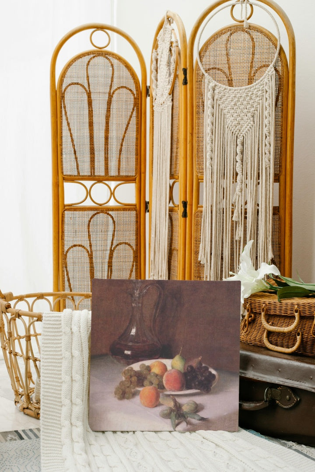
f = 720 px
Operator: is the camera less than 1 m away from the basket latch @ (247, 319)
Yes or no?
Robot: no
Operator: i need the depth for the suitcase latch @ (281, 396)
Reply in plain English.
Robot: Looks like 1.8 m.
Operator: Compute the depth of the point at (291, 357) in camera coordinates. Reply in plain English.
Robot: It's about 1.8 m away.
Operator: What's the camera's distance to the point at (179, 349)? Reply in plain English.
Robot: The camera is 1.8 m from the point at (179, 349).
